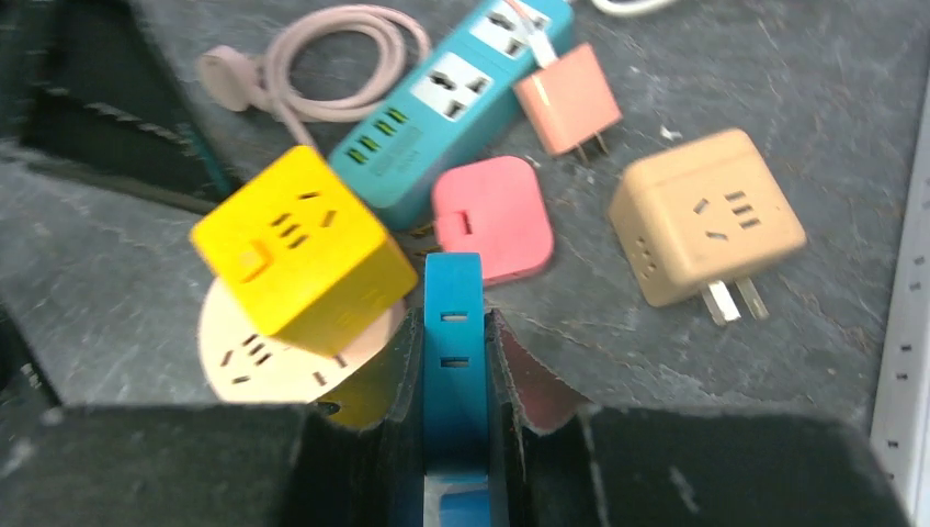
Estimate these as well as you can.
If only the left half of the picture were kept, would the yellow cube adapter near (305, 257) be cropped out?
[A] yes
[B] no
[B]
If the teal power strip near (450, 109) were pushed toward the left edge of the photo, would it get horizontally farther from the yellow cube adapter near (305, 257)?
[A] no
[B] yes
[A]
